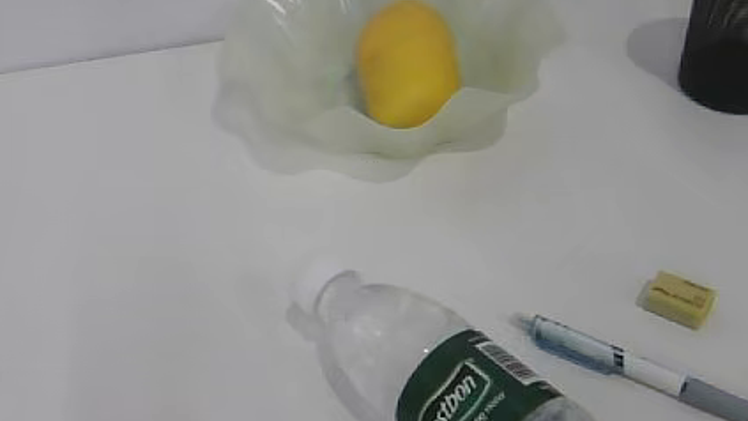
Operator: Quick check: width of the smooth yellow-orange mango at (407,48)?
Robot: 6.3 centimeters
